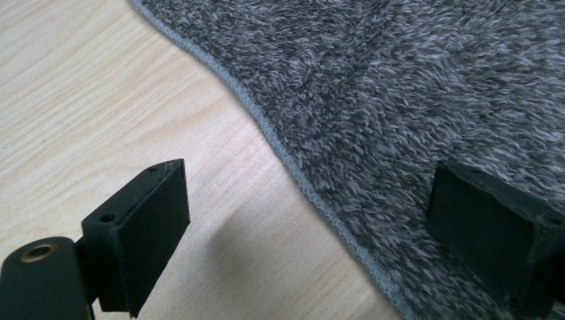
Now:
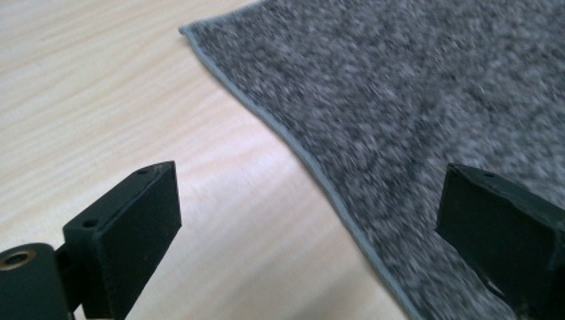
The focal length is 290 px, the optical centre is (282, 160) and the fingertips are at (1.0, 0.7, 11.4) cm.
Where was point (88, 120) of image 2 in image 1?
[39, 95]
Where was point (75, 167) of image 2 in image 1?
[24, 146]
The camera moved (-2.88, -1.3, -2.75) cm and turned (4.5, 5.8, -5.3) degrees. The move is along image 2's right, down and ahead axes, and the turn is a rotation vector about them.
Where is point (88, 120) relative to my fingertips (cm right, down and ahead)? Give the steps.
Match in image 1: (39, 95)
Lens distortion: small
Corrected for the turn = (39, 95) rotated by (-4.5, -5.8, 5.3) degrees = (-4, 88)
Parallax in x = -4 − 88 = -92 px
Pixels from centre = -4 − 282 = -286 px
Depth = (focal length × move right − pixels from centre × move ahead) ÷ parallax = (290 × (-2.88) − (-286) × (-2.75)) ÷ (-92) = (-835.2 − 786.5) ÷ (-92) = -1621.7 ÷ (-92) = 17.6 cm
Right of the camera = (x − centre x) × depth ÷ focal length = (88 − 282) × 17.6 ÷ 290 = -11.8 cm
Down from the camera = (y − centre y) × depth ÷ focal length = (120 − 160) × 17.6 ÷ 290 = -2.4 cm
Offset = (right, down, depth) − fingertips = (-11.8, -2.4, 17.6) − (1.0, 0.7, 11.4) = (-12.8, -3.1, 6.2) cm
Is that point where the fingertips would close? no
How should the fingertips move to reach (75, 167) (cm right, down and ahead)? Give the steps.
Match in image 1: (24, 146)
Lens distortion: small
Corrected for the turn = (24, 146) rotated by (-4.5, -5.8, 5.3) degrees = (-31, 141)
Parallax in x = -31 − 75 = -106 px
Pixels from centre = -31 − 282 = -313 px
Depth = (focal length × move right − pixels from centre × move ahead) ÷ parallax = (290 × (-2.88) − (-313) × (-2.75)) ÷ (-106) = (-835.2 − 860.75) ÷ (-106) = -1695.95 ÷ (-106) = 16.0 cm
Right of the camera ≈ -11.6 cm
Down from the camera ≈ 0.4 cm
Offset = (right, down, depth) − fingertips = (-11.6, 0.4, 16.0) − (1.0, 0.7, 11.4) = (-12.6, -0.3, 4.6) cm
Is that point where the fingertips would close? no
